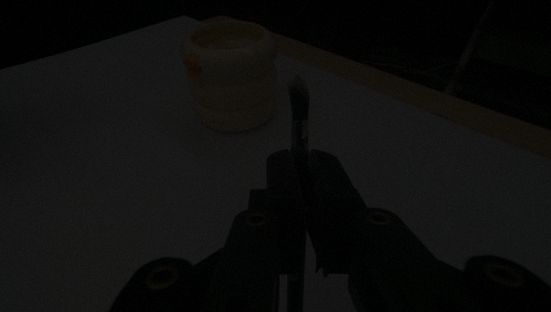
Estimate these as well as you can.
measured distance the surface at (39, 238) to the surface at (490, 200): 40 cm
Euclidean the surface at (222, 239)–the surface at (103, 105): 27 cm
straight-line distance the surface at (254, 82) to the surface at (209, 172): 10 cm
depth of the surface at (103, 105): 37 cm
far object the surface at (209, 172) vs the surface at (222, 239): the surface at (209, 172)
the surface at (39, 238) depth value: 24 cm
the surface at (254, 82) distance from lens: 30 cm
